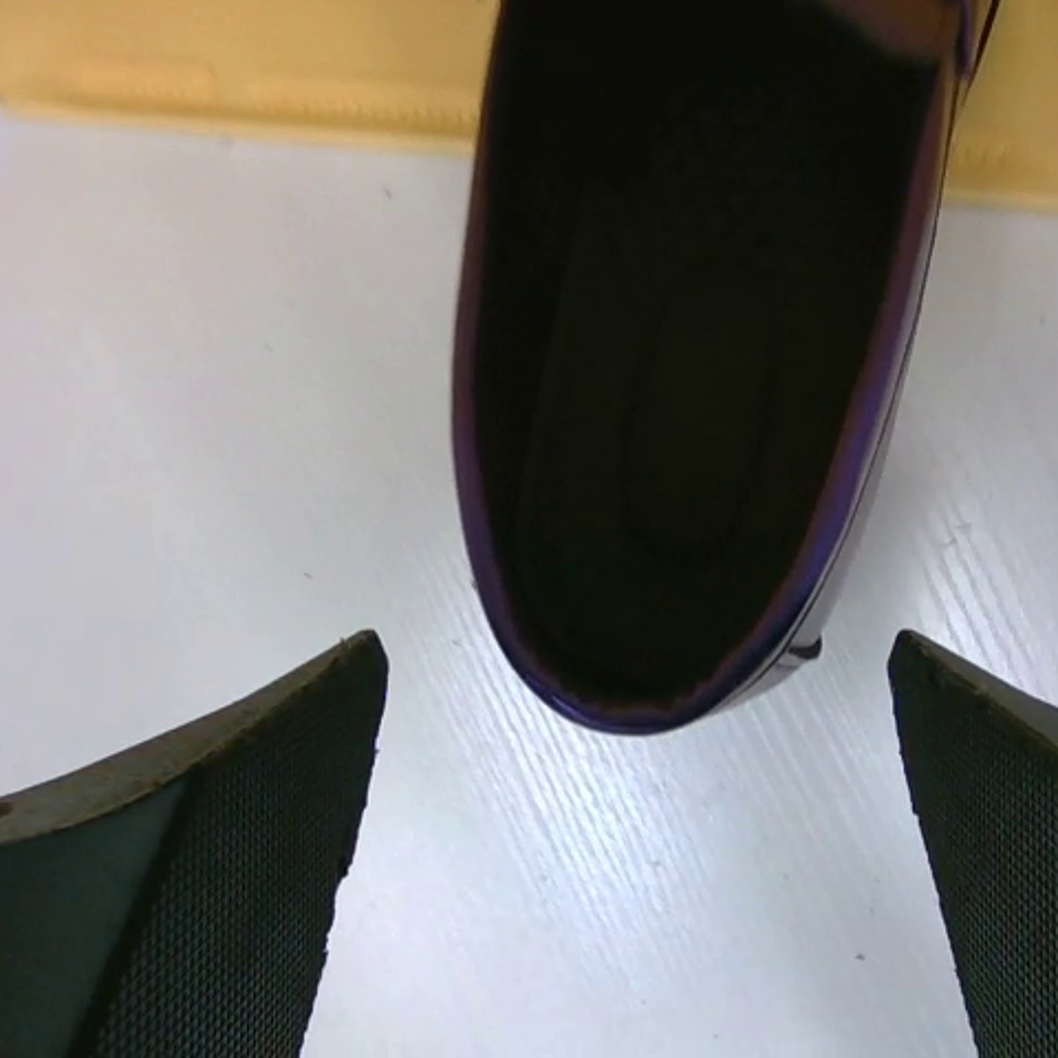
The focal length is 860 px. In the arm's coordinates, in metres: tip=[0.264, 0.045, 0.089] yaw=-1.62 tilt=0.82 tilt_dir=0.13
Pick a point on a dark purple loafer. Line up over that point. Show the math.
Dark purple loafer: pixel (708, 177)
Where the gripper would land: (632, 651)
Gap right in the image ≈ 0.007 m
Gap up in the image ≈ 0.099 m
Image right, in the arm's axes = (cos(yaw), sin(yaw)) = (cos(-1.62), sin(-1.62)) = (-0.049, -0.999)
Image up, in the arm's axes = (-sin(yaw), cos(yaw)) = (0.999, -0.049)
Move = gap right · image right + gap up · image up = 0.007 · (-0.049, -0.999) + 0.099 · (0.999, -0.049) = (0.099, -0.012) m
New position = tip + move = (0.264, 0.045) + (0.099, -0.012) = (0.363, 0.033) m
Distance to move = √(0.099² + (-0.012)²) = 0.100 m
Lined up to begin with (within 0.02 m)? 0.100 ≥ 0.02, so no
